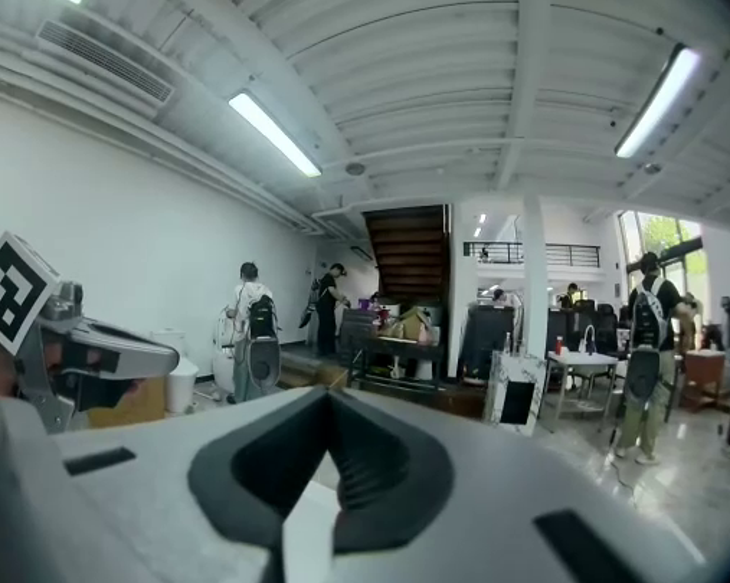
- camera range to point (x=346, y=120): 1.65 meters.
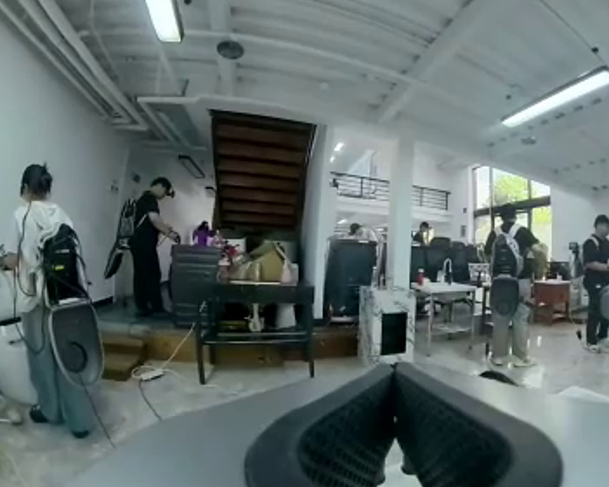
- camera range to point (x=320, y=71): 2.28 meters.
